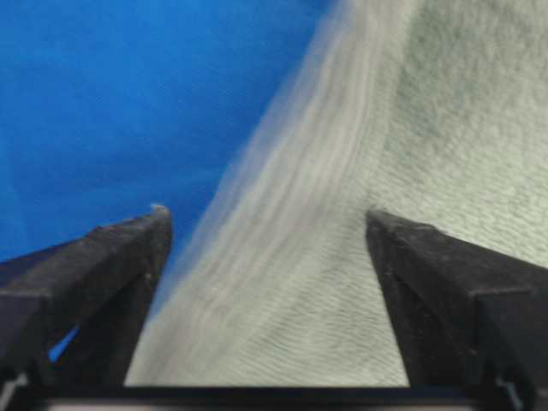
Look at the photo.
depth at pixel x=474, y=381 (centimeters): 10
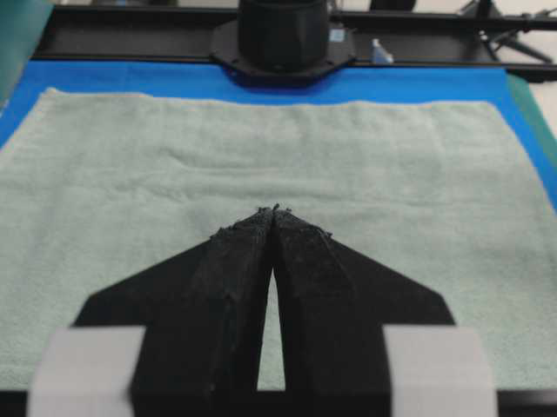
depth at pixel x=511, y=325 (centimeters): 9
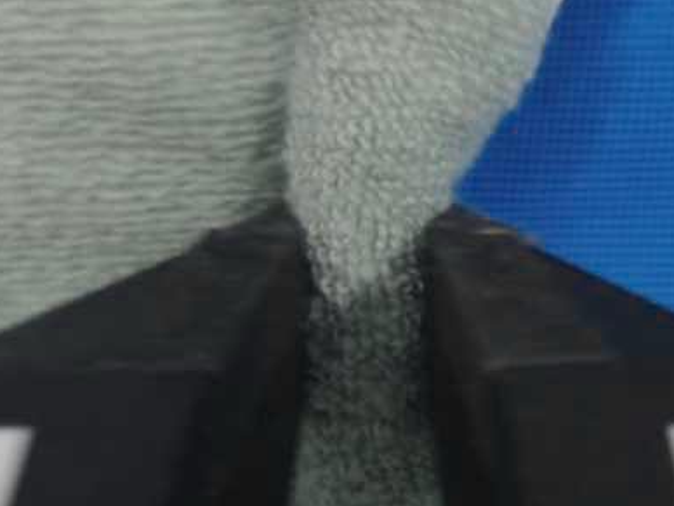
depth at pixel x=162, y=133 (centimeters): 13
